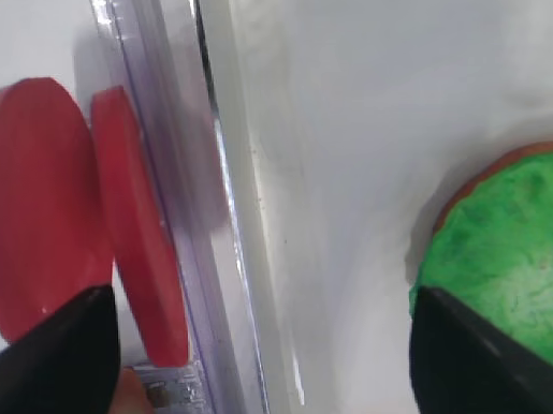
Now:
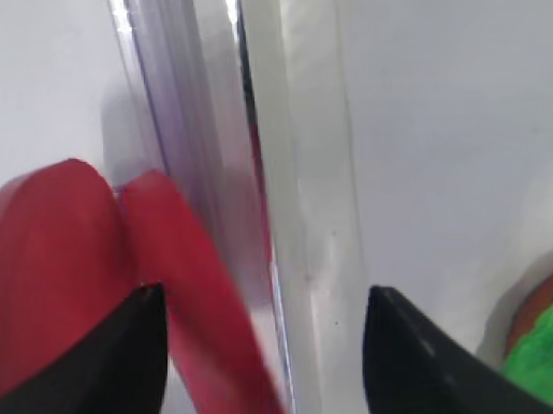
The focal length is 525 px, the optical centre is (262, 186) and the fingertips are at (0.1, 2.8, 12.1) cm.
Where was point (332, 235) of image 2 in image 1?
[277, 159]
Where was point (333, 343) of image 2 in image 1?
[284, 260]
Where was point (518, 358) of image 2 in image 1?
[434, 253]
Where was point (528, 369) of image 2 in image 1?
[444, 262]
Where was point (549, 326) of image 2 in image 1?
[455, 221]
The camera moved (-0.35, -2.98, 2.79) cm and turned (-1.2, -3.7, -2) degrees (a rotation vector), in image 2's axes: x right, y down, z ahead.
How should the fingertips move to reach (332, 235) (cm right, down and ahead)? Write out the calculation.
Same point in image 1: (277, 159)
Lens distortion: small
With the camera's turn undone = (277, 159) rotated by (1.2, 3.7, 2) degrees = (312, 149)
Parallax in y = 149 - 235 = -86 px
Pixels from centre = 149 - 186 = -37 px
Depth = (focal length * move down - pixels from centre * move ahead) / parallax = (525 * (-2.98) - (-37) * 2.79) / (-86) = (-1564.5 - (-103.23)) / (-86) = -1461.27 / (-86) = 17.0 cm
Right of the camera = (x - centre x) * depth / focal length = (332 - 262) * 17.0 / 525 = 2.3 cm
Down from the camera = (y - centre y) * depth / focal length = (235 - 186) * 17.0 / 525 = 1.6 cm
From the fingertips = (right, down, depth) - fingertips = (2.3, 1.6, 17.0) - (0.1, 2.8, 12.1) = (2.2, -1.2, 4.9) cm
If I closed now, would that point be between the fingertips? no
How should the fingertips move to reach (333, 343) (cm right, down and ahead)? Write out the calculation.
Same point in image 1: (284, 260)
Lens distortion: small
With the camera's turn undone = (284, 260) rotated by (1.2, 3.7, 2) degrees = (316, 250)
Parallax in y = 250 - 343 = -93 px
Pixels from centre = 250 - 186 = 64 px
Depth = (focal length * move down - pixels from centre * move ahead) / parallax = (525 * (-2.98) - 64 * 2.79) / (-93) = (-1564.5 - 178.56) / (-93) = -1743.06 / (-93) = 18.7 cm
Right of the camera = (x - centre x) * depth / focal length = (333 - 262) * 18.7 / 525 = 2.5 cm
Down from the camera = (y - centre y) * depth / focal length = (343 - 186) * 18.7 / 525 = 5.6 cm
From the fingertips = (right, down, depth) - fingertips = (2.5, 5.6, 18.7) - (0.1, 2.8, 12.1) = (2.4, 2.8, 6.6) cm
If I closed now, would that point be between the fingertips? no
